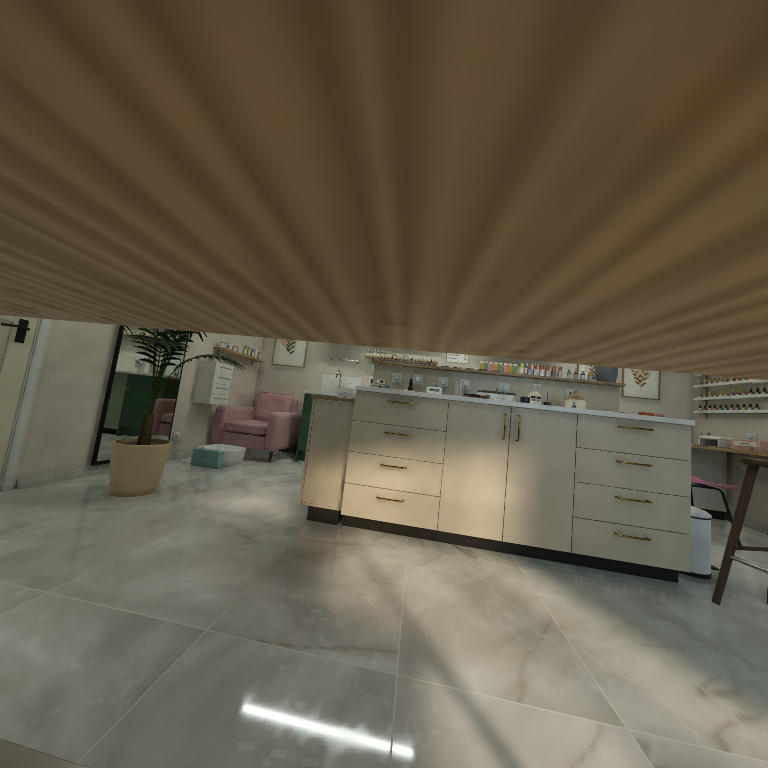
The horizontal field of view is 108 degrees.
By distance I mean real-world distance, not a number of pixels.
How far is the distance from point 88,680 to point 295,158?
1.271 m

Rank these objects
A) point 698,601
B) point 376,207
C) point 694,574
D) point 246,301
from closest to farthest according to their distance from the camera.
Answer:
1. point 376,207
2. point 246,301
3. point 698,601
4. point 694,574

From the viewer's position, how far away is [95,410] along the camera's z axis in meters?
2.204

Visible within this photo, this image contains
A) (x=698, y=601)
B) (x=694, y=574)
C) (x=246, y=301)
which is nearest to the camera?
(x=246, y=301)

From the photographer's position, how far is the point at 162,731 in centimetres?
62.5

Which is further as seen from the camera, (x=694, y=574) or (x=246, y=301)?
(x=694, y=574)

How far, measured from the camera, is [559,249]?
82 millimetres

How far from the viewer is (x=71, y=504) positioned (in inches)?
65.71

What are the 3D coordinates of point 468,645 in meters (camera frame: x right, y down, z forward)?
(0.291, 0.901, 0.961)

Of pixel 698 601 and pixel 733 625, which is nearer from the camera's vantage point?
pixel 733 625

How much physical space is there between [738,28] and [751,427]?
4.826 metres

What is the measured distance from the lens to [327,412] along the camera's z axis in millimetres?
1891

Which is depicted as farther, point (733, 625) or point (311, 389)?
point (311, 389)

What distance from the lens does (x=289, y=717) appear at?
2.233 ft

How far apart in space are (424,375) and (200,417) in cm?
270.7

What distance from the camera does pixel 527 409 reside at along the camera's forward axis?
1.687 m

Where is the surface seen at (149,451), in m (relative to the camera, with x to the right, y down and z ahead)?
(-1.610, 0.464, 1.914)

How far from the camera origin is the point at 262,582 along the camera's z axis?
116.4cm

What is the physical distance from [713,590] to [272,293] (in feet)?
8.512

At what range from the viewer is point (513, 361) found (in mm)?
3905

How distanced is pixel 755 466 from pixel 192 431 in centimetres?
441.3

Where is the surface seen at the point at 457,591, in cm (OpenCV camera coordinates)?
(33.1, 93.4, 125.5)

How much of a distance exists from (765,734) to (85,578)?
2.235m
